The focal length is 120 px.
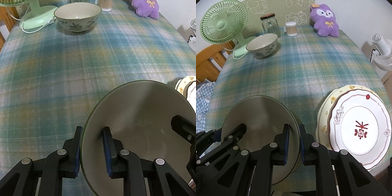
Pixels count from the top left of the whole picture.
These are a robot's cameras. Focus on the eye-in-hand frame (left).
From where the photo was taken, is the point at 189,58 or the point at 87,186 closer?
the point at 87,186

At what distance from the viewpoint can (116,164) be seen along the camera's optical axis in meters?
0.071

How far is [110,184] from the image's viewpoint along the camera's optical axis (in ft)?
0.311

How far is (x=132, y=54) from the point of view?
27.5cm

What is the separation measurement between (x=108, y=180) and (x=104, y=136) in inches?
1.95

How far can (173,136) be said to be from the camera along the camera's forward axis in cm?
12.0

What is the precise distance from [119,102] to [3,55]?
0.355m

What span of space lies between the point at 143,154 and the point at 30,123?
0.631ft

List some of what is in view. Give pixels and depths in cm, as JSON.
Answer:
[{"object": "plaid tablecloth", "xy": [90, 57], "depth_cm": 25.8}]

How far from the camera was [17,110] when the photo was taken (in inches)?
7.60

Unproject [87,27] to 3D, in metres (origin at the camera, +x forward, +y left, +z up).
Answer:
(0.257, 0.025, 0.179)

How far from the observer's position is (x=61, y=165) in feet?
0.218

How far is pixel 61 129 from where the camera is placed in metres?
0.189

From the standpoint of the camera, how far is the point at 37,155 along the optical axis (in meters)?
0.165

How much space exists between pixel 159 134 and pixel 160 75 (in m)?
0.176

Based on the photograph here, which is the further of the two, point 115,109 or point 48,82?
point 48,82

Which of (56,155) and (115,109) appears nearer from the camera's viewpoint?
(56,155)

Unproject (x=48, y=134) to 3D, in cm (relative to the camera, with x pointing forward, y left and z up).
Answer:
(18.3, 8.4, -6.3)
